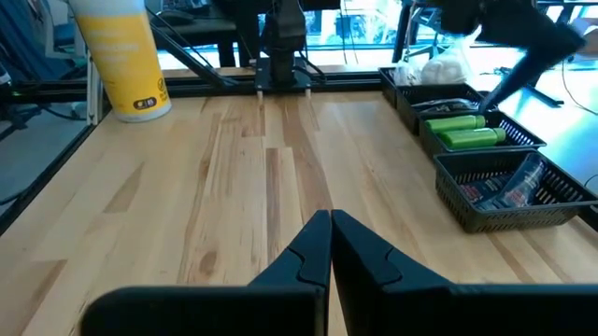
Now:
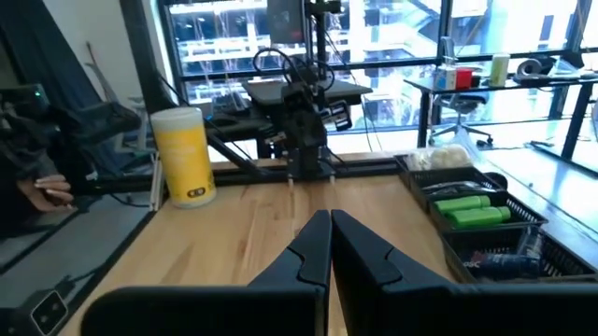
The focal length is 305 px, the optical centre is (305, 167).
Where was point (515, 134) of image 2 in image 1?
[485, 59]
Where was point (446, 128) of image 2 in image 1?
[421, 48]
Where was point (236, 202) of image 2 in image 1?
[196, 115]
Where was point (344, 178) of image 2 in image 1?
[321, 93]
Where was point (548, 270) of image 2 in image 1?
[541, 195]
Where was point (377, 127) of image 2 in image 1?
[349, 44]
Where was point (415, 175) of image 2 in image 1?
[403, 91]
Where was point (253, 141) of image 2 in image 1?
[214, 47]
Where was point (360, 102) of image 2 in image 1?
[338, 7]
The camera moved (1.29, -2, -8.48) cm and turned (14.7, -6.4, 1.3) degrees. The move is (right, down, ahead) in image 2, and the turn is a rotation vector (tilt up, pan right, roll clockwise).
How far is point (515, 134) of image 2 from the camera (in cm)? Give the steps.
Same point in image 1: (485, 59)
Lens distortion: small
With the camera's turn undone = (485, 59) rotated by (-14.7, 6.4, -1.3) degrees = (520, 132)
Parallax in x = 520 − 515 = 5 px, too small to triangulate
Estimated depth ≈ 346.6 cm
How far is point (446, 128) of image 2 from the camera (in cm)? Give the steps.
Same point in image 1: (421, 48)
Lens distortion: small
With the camera's turn undone = (421, 48) rotated by (-14.7, 6.4, -1.3) degrees = (451, 125)
Parallax in x = 451 − 446 = 5 px, too small to triangulate
Estimated depth ≈ 346.8 cm
